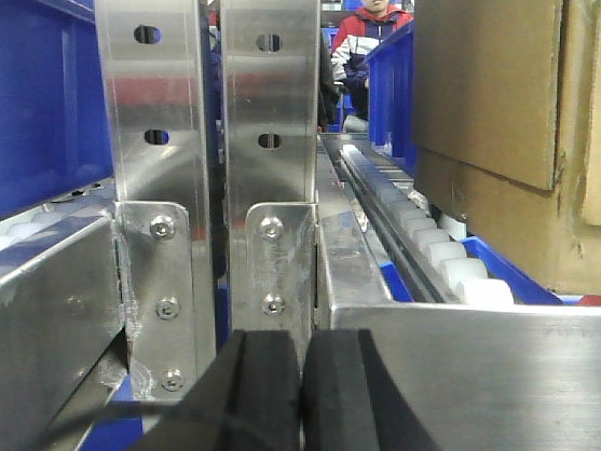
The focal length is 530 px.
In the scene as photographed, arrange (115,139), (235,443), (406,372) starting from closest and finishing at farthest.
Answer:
(235,443)
(406,372)
(115,139)

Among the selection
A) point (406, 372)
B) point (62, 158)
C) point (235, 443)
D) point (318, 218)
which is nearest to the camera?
point (235, 443)

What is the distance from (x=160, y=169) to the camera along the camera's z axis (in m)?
0.264

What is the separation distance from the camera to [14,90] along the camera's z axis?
16.14 inches

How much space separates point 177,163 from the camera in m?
0.263

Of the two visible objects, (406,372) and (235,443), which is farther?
(406,372)

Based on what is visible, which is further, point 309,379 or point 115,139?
point 115,139

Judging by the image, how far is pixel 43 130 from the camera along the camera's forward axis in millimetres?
458

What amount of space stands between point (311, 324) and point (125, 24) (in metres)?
0.201

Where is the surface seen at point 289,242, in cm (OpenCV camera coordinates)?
(-0.6, 1.0, 30.5)

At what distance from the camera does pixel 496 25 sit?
317 mm

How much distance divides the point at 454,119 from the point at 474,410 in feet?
0.940

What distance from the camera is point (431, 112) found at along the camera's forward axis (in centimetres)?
49.5

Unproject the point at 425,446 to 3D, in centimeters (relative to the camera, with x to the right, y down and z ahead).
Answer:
(1.8, 3.1, 7.7)

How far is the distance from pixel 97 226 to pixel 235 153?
0.104 meters

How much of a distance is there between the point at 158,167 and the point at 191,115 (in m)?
0.033

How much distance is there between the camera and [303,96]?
0.848ft

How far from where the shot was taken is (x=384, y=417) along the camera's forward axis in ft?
0.273

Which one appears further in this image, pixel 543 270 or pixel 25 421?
pixel 543 270

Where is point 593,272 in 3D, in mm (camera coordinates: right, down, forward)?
(144, 23, 267)

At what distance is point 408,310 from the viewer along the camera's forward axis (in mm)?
173

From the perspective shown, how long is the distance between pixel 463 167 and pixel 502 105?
95 millimetres

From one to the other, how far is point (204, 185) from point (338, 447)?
0.205m
